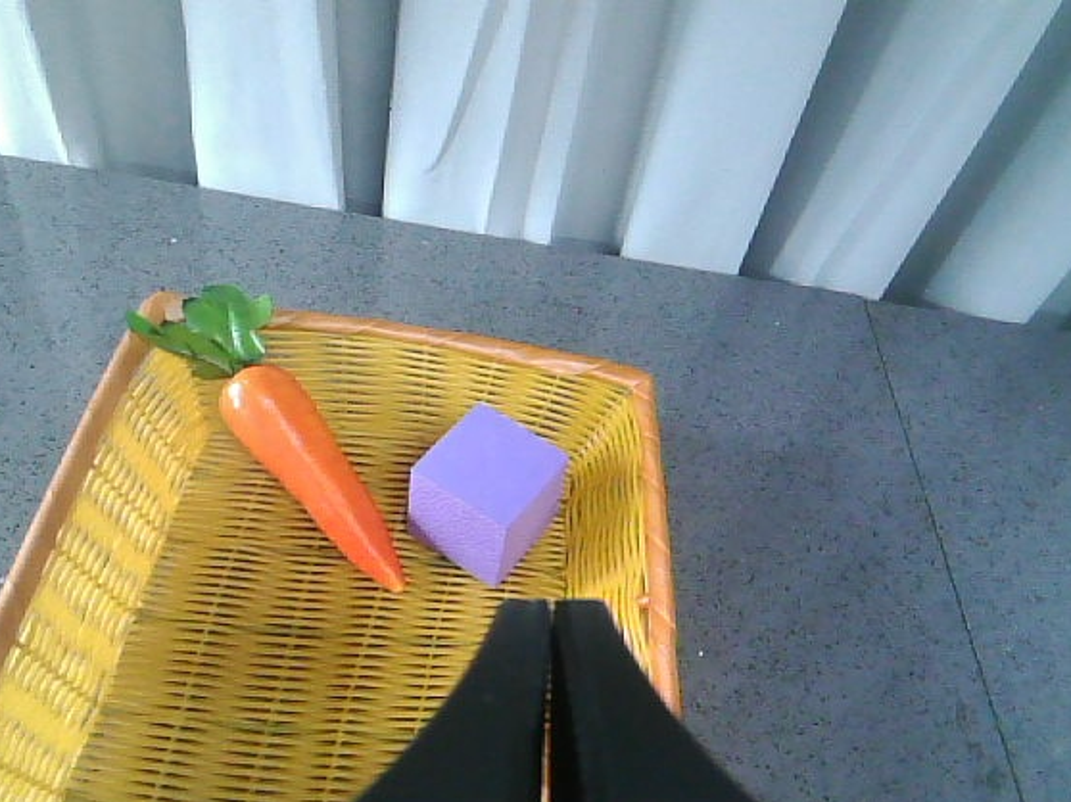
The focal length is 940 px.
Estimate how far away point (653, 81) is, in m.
0.639
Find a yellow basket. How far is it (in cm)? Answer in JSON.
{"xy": [187, 672], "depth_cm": 44.7}
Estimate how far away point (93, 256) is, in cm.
61.5
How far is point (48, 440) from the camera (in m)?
0.523
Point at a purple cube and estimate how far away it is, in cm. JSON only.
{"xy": [490, 480], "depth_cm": 47.8}
